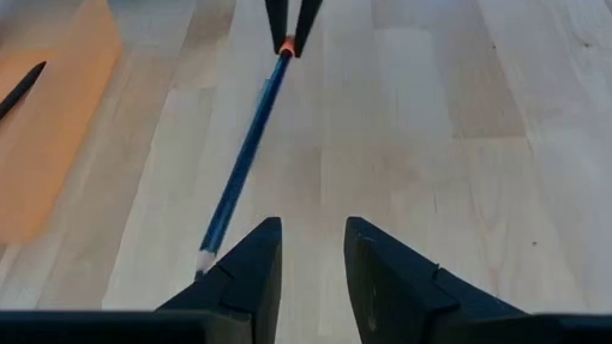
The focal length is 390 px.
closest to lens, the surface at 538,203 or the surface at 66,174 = surface at 538,203
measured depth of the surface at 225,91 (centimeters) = 34.1
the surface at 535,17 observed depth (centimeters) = 34.5
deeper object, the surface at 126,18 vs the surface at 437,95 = surface at 126,18
